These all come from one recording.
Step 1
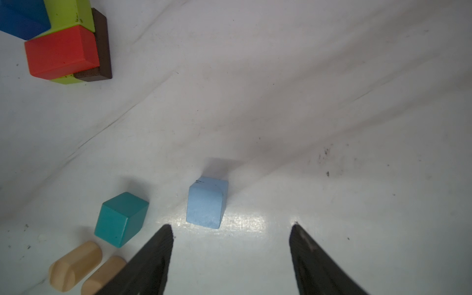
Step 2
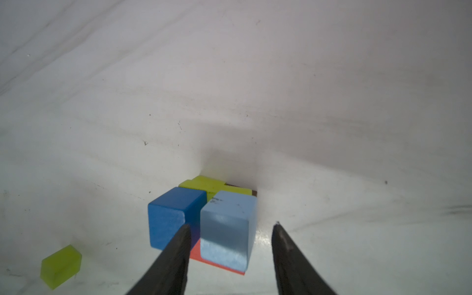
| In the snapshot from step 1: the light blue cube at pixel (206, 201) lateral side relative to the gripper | left |
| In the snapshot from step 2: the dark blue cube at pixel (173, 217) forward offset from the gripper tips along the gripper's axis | 1.2 centimetres |
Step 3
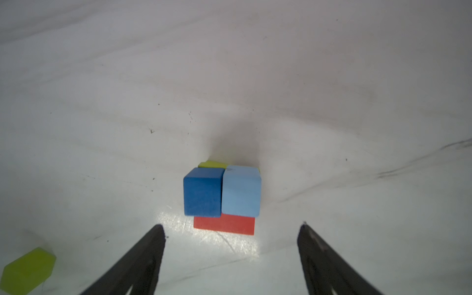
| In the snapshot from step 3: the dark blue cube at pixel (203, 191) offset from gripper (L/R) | left by 2.0 centimetres |
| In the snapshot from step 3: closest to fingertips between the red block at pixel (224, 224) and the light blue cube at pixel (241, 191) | the light blue cube |
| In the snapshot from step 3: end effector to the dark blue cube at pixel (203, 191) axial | 3.7 centimetres |
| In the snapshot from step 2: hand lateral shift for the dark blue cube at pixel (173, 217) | left by 3.5 centimetres |
